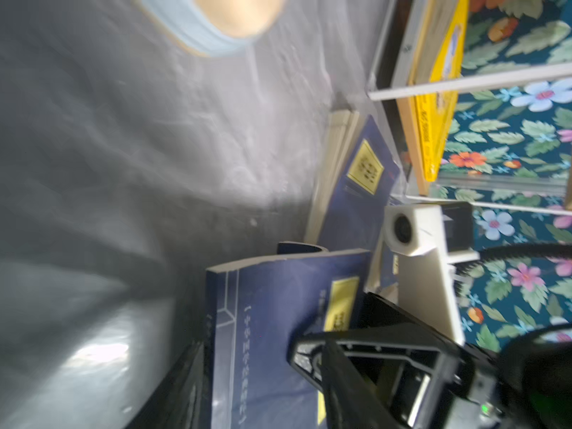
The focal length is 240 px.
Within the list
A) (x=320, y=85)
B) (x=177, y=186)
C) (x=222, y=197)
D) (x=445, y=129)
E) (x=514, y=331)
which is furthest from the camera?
(x=514, y=331)

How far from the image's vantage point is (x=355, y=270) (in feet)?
0.558

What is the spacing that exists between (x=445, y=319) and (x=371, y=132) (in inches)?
5.35

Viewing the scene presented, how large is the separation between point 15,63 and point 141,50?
1.43 inches

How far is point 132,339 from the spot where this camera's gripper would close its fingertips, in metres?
0.057

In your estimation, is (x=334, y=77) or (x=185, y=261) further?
(x=334, y=77)

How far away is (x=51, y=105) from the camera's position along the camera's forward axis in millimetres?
66

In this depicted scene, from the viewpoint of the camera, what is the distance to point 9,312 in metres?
0.065

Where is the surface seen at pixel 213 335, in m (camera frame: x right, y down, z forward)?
(-0.029, 0.045, 0.092)

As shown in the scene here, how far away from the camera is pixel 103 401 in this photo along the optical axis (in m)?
0.091

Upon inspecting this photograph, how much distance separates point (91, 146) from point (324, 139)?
0.532ft

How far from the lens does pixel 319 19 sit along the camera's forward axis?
0.169 metres

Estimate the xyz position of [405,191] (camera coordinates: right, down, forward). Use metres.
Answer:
(0.226, -0.041, 0.483)

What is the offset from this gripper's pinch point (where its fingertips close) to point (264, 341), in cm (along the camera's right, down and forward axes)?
(-0.2, 0.6, 2.2)

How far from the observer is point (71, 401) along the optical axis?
81 mm

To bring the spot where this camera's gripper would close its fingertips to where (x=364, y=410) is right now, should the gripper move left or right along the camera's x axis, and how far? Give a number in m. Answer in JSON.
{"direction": "right", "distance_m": 0.029}

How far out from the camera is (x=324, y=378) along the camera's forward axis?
3.67 inches

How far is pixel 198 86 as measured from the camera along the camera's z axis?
10.4cm

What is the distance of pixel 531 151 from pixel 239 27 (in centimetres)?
88.4

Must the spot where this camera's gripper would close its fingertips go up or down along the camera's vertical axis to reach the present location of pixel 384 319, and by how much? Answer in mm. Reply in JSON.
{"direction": "down", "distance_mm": 21}

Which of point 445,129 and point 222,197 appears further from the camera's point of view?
point 445,129

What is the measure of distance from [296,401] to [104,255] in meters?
0.130

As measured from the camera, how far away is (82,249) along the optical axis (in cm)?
7.7

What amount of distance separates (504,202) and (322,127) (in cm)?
89.3

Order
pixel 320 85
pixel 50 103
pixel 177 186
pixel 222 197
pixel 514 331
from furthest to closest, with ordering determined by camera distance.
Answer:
pixel 514 331 > pixel 320 85 > pixel 222 197 > pixel 177 186 > pixel 50 103

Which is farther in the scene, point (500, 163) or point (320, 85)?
point (500, 163)

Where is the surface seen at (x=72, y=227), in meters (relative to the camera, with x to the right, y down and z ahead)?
(-0.072, 0.004, 0.074)
